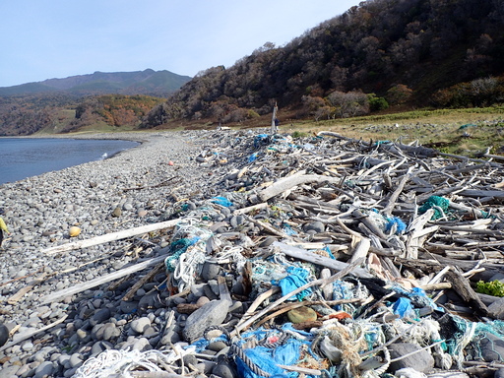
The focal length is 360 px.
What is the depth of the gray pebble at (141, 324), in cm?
310.0
